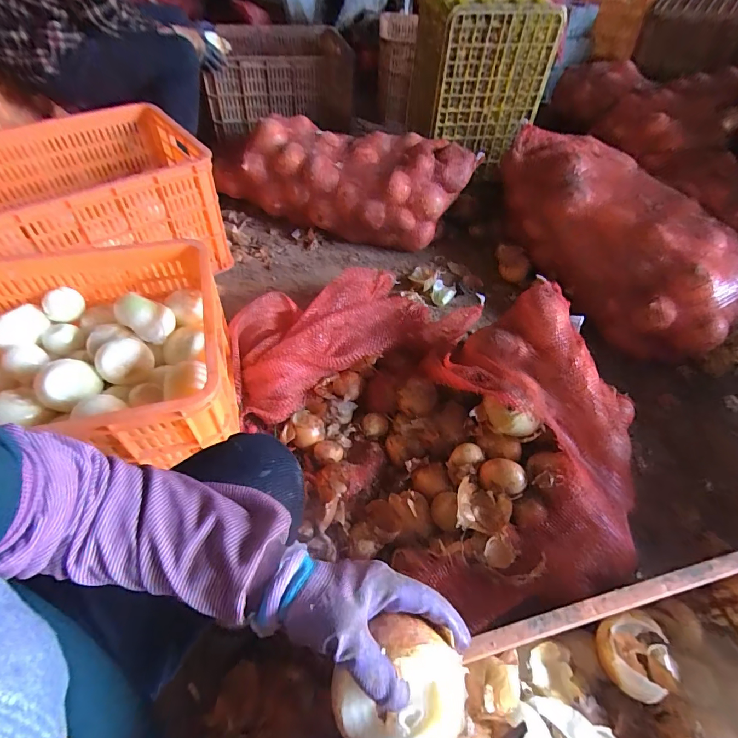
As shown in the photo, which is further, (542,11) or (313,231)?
(313,231)

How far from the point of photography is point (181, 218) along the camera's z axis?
861mm

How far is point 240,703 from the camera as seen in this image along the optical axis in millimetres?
537

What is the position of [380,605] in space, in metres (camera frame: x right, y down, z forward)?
(0.008, 0.168, 0.288)

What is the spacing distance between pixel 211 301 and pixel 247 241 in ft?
1.797

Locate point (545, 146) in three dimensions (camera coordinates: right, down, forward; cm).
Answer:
(42.0, -53.0, 96.9)

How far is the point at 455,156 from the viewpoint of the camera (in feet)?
3.337

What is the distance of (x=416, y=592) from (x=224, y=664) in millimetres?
434

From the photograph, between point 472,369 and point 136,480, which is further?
point 472,369

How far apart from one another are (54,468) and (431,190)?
3.262 ft

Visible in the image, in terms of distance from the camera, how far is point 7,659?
19.9cm

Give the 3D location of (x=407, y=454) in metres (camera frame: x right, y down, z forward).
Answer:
(0.071, 0.157, 0.747)

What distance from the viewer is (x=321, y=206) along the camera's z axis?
43.52 inches

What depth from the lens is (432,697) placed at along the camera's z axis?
0.884 ft

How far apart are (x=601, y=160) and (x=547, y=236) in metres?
0.201

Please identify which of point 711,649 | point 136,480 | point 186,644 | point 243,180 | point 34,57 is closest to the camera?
point 136,480

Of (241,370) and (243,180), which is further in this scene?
(243,180)

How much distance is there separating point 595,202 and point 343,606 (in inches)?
40.80

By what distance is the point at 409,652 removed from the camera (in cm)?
27.7

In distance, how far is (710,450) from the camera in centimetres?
84.8

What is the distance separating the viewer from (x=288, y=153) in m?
1.027

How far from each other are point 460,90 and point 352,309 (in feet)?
2.357

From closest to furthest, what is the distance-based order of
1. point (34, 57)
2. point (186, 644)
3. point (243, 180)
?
1. point (186, 644)
2. point (34, 57)
3. point (243, 180)
